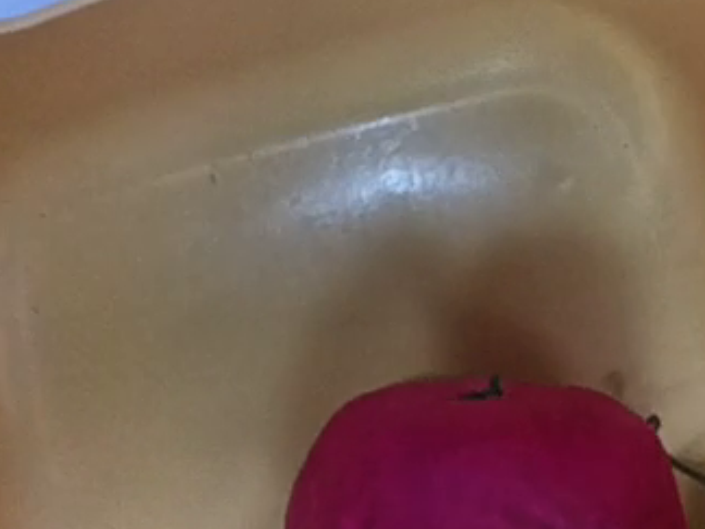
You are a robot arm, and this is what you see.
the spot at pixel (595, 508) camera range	9 cm
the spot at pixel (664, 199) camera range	15 cm
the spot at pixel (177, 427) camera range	17 cm
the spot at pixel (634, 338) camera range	15 cm
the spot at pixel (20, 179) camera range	16 cm
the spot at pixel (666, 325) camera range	15 cm
